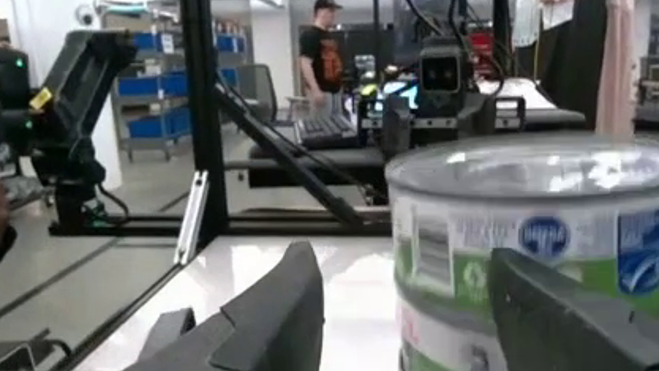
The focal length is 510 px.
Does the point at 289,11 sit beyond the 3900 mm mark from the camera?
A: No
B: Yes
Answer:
B: Yes
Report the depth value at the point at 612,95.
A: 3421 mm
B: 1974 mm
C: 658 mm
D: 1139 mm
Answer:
A: 3421 mm
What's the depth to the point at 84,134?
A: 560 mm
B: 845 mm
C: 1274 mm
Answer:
B: 845 mm
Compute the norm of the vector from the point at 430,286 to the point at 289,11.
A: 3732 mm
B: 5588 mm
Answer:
B: 5588 mm
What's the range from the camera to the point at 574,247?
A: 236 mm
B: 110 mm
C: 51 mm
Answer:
B: 110 mm
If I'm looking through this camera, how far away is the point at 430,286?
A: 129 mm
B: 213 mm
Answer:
A: 129 mm
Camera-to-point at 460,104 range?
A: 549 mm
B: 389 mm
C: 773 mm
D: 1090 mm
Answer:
A: 549 mm
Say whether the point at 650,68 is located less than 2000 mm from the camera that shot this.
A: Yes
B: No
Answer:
B: No
